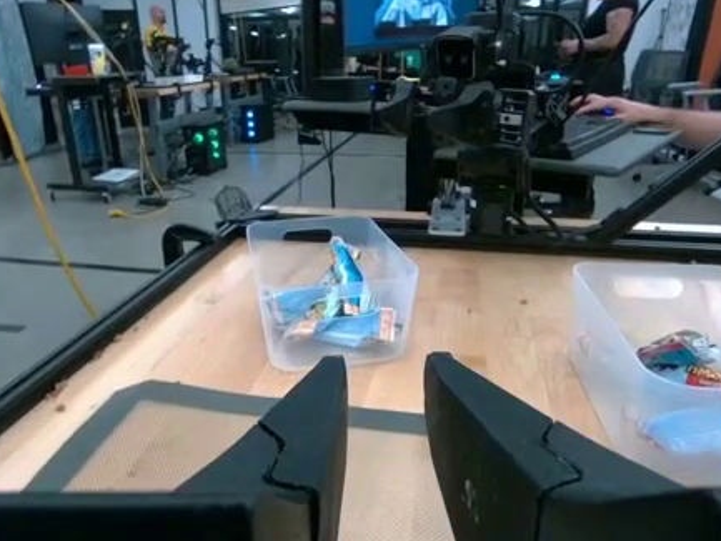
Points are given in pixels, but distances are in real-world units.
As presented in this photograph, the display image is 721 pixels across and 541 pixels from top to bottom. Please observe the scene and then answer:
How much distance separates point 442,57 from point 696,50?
17.353 feet

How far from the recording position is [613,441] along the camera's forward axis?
377 millimetres

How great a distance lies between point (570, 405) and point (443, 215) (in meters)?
0.401

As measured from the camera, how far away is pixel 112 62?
399.2 centimetres

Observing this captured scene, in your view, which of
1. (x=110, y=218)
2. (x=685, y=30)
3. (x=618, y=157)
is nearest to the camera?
(x=618, y=157)

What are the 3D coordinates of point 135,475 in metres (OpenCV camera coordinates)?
(-0.148, 0.135, 0.343)

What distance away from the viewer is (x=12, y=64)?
15.471 feet

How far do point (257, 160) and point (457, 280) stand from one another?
480.9cm

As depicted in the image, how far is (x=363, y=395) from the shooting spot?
0.432m

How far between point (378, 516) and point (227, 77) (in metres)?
5.413

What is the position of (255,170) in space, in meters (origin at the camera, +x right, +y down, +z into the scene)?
(-0.967, -0.913, 4.900)

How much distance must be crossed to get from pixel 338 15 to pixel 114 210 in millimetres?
3367

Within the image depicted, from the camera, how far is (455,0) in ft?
4.186

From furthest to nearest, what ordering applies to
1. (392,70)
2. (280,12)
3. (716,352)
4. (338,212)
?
(280,12), (392,70), (338,212), (716,352)

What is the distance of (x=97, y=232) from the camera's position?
351.8 cm

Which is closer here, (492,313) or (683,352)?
(683,352)

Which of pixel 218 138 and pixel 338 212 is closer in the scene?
pixel 338 212

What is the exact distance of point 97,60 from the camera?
12.914ft

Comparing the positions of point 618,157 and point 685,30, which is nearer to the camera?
point 618,157

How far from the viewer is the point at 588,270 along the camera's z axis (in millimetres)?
472

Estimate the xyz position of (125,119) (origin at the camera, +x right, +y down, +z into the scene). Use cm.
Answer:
(-209.6, -135.0, 468.6)

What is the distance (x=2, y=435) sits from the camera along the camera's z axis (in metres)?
0.378

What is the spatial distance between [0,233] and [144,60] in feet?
6.267
